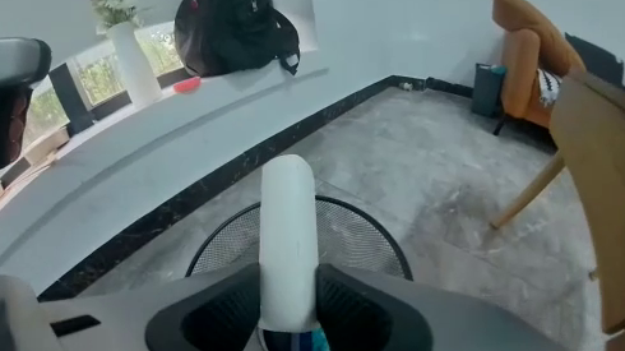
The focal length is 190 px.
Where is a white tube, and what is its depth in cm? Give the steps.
Position in the image: (288, 240)
Edge pixels: (260, 244), (316, 244)
Apparent span = 316 - 260 = 56 px
True span ≈ 3.4 cm
Distance from the camera = focal length × true span / apparent span = 190 × 3.4 / 56 = 11.5 cm
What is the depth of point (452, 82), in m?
1.152
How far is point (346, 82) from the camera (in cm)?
100.3
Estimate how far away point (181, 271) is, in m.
0.460
